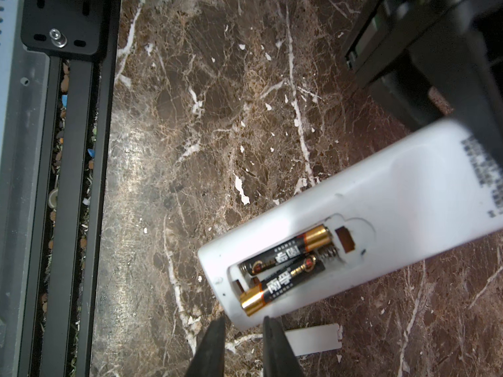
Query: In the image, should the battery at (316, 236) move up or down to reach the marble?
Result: up
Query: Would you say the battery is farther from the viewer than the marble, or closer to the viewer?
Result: closer
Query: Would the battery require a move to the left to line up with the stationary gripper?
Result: yep
